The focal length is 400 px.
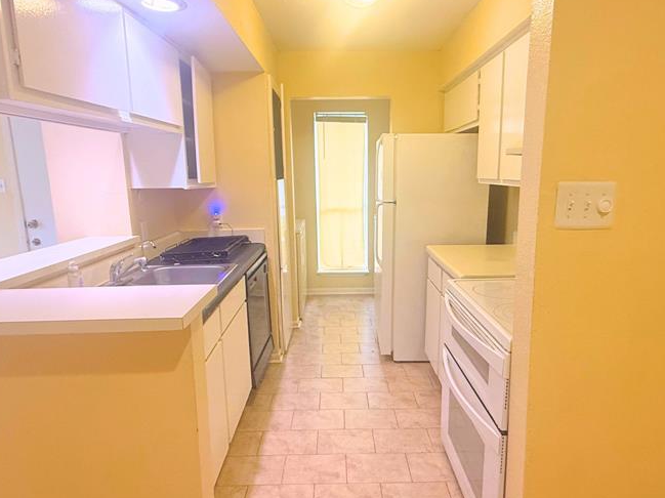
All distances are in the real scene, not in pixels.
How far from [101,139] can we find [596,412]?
2.60 meters

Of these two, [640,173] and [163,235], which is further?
[163,235]

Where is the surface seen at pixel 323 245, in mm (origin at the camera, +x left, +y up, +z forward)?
(94, 47, 4792)

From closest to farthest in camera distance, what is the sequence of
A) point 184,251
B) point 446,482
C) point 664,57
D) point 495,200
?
point 664,57, point 446,482, point 184,251, point 495,200

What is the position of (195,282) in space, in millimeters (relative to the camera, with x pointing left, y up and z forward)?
(744, -180, 2237)

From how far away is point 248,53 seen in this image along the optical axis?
7.89ft

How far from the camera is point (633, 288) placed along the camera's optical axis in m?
1.11

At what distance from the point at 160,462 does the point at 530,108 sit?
1.47 metres

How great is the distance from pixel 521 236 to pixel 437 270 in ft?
4.78

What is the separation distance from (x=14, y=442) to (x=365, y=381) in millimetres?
2007

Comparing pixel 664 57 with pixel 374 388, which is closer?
pixel 664 57

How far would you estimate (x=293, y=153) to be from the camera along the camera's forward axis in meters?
4.52

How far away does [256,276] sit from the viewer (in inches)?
104

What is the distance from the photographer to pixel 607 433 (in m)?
1.20

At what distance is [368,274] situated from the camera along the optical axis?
15.8 feet

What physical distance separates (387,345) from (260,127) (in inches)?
74.3

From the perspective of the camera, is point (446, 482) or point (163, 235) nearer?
point (446, 482)

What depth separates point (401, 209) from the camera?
288cm

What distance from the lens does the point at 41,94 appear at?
47.8 inches

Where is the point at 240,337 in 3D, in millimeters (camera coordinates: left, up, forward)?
(502, -488, 2249)

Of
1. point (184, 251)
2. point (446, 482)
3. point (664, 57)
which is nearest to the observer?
point (664, 57)

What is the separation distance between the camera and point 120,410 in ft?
3.81

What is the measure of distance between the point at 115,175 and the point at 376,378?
6.86 ft
